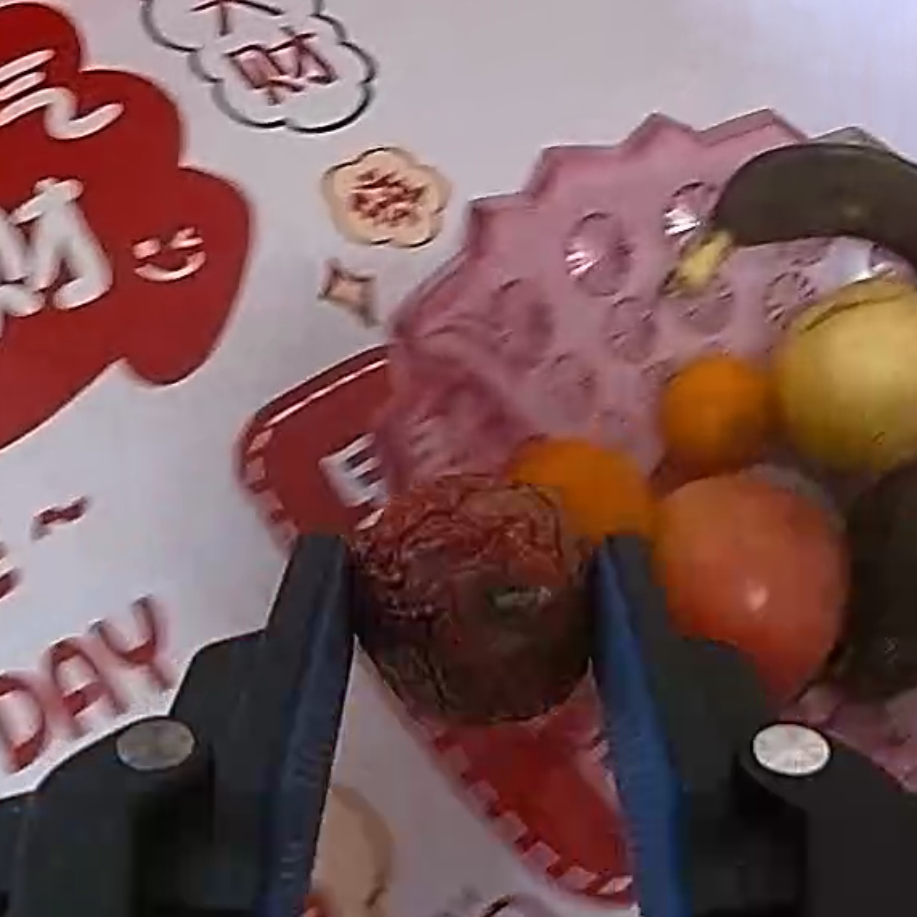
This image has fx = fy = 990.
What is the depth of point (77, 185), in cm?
40.8
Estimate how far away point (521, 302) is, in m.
0.33
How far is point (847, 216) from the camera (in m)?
0.33
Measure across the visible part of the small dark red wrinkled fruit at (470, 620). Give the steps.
Real size ≈ 3.1 cm
Edges: (470, 474), (470, 726)
Apparent size = 726 - 474 = 252 px
